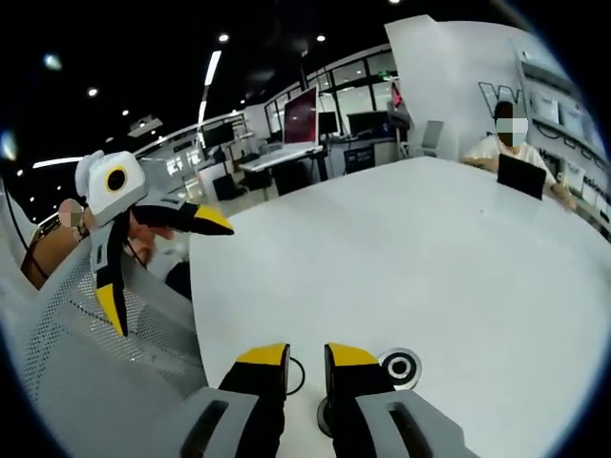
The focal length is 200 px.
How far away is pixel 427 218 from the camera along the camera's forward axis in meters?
0.361

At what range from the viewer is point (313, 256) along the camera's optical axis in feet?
1.054

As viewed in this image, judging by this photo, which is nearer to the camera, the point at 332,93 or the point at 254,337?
the point at 254,337

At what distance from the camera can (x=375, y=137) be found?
6.511ft

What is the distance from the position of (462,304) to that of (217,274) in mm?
369

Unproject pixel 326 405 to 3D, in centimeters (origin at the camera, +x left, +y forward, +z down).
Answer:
(-1.5, 12.1, 12.5)

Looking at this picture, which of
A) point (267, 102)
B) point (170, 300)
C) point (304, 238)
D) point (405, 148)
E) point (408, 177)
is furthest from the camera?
point (267, 102)

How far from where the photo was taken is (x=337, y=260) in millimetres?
302

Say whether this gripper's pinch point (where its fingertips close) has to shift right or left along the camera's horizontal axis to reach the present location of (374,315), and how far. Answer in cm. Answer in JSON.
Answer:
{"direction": "right", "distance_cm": 7.1}

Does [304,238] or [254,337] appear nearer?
[254,337]

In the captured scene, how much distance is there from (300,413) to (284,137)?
3.149 feet

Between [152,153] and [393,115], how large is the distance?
16.458 feet

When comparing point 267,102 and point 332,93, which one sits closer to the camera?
point 332,93

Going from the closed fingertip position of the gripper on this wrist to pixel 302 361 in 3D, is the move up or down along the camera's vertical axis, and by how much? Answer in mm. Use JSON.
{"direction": "down", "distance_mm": 53}

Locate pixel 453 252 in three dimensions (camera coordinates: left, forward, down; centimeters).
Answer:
(-23.3, 26.0, 1.2)

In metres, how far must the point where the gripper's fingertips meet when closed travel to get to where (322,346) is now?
0.075

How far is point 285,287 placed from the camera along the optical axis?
0.885 ft

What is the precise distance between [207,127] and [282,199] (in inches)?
191.12

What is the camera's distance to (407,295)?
21.8 centimetres

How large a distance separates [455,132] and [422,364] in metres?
2.363

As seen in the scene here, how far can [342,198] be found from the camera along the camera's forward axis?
513mm

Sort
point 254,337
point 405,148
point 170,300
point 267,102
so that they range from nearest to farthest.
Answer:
point 254,337, point 170,300, point 405,148, point 267,102

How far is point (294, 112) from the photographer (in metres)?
0.703

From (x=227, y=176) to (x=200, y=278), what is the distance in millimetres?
3263

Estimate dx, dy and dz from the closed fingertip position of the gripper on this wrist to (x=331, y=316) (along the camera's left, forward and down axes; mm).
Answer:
(-24, 92, 19)

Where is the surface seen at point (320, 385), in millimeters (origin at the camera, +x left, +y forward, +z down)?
(-12, 150, 128)

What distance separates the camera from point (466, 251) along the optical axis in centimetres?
25.4
